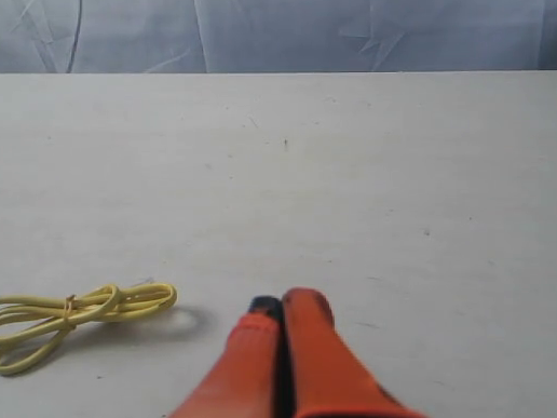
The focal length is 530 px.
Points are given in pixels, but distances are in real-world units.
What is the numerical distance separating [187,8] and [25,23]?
269mm

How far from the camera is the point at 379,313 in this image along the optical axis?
1.142 ft

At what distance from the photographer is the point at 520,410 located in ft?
0.95

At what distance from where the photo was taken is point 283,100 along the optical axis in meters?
0.61

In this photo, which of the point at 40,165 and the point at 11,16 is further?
the point at 11,16

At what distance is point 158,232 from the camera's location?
0.43m

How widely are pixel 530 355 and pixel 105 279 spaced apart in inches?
11.18

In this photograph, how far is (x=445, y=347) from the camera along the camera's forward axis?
1.065 ft

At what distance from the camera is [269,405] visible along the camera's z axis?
77 mm

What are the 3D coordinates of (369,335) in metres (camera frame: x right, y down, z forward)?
(0.057, 0.078, 0.334)

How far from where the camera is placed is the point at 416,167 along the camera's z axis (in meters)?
0.48

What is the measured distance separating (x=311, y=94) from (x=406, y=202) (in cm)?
23.0

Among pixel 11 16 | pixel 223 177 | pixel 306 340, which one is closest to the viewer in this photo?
pixel 306 340

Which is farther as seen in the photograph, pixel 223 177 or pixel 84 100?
pixel 84 100

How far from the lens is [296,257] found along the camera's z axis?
15.54 inches

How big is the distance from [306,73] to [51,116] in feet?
1.01

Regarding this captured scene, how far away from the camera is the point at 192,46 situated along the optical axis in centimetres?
79.6

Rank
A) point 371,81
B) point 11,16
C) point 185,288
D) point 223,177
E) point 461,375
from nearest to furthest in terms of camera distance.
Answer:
1. point 461,375
2. point 185,288
3. point 223,177
4. point 371,81
5. point 11,16

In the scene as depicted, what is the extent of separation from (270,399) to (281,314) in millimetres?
28

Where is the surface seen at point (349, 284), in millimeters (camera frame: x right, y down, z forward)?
(49, 52, 371)

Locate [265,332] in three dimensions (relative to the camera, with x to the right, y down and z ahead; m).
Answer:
(-0.002, 0.023, 0.098)

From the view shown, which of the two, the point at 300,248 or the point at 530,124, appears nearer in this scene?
the point at 300,248

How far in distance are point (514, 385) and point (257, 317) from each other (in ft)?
0.82
